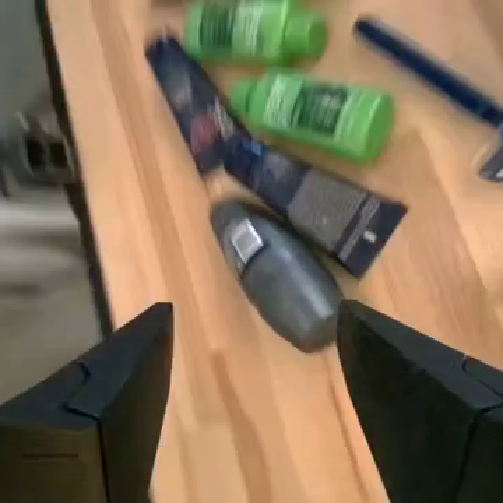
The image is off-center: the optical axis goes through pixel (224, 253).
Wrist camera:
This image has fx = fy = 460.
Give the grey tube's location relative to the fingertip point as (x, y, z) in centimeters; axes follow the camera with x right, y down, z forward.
2.0, 0.0, 12.6

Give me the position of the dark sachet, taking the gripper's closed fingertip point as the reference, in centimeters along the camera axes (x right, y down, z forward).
4.0, -4.0, 13.7

